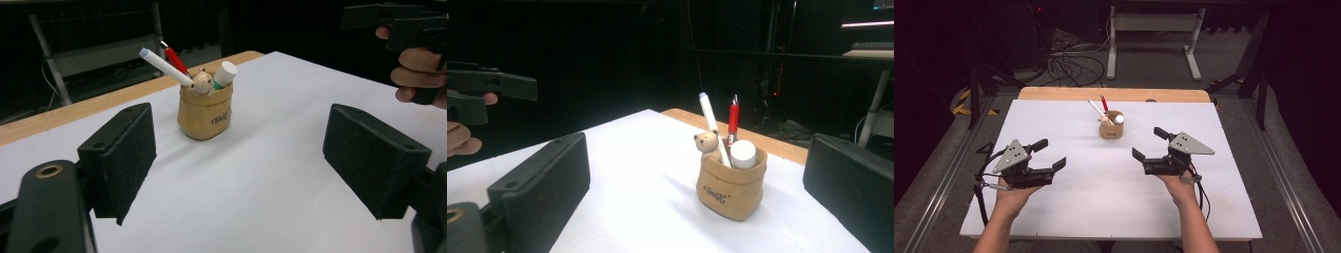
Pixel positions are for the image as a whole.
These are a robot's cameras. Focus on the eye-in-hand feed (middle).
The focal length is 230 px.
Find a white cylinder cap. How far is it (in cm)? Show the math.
Location: (743, 152)
Opposite edges: (743, 140), (743, 168)
Size in pixels = 168 − 140 = 28 px
Real size ≈ 2.9 cm
Depth = focal length × real size / size in pixels = 230 × 2.9 / 28 = 23.8 cm
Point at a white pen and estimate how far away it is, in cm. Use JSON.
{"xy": [708, 122], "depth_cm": 30.5}
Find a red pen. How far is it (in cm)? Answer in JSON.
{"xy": [733, 121], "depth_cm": 30.4}
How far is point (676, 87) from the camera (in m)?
1.59
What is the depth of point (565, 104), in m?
1.17
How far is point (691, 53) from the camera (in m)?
1.45
